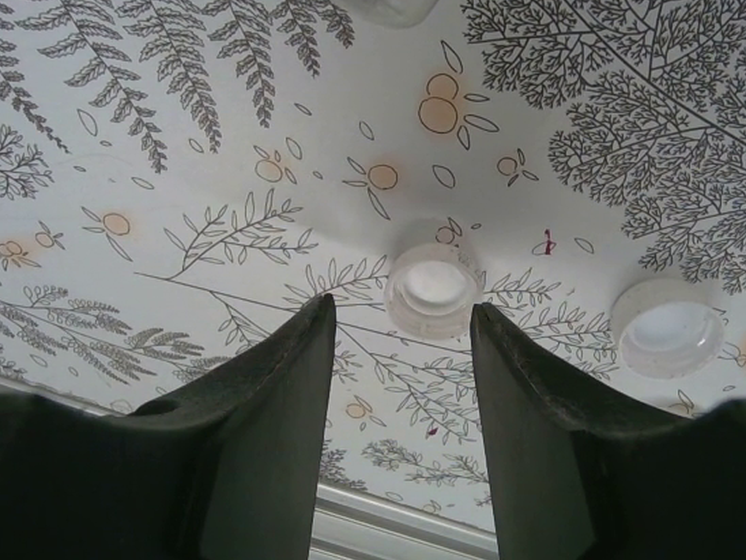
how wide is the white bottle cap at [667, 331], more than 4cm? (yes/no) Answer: no
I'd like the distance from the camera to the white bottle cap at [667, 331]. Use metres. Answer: The camera is separated from the white bottle cap at [667, 331] by 0.158m.
